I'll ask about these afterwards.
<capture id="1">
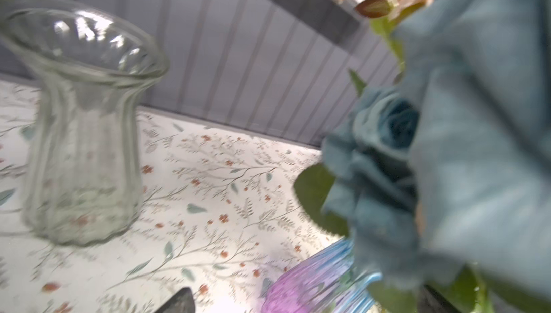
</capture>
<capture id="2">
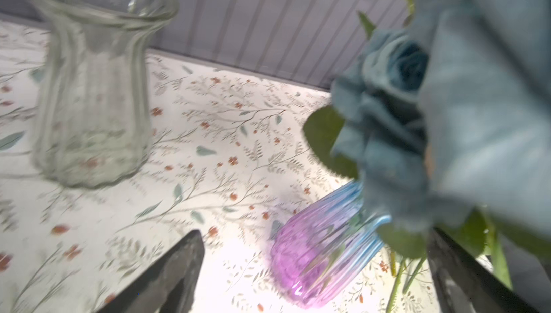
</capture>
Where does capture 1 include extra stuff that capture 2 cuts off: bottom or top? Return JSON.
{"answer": "top"}
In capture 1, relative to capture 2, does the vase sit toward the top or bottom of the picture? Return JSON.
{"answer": "bottom"}
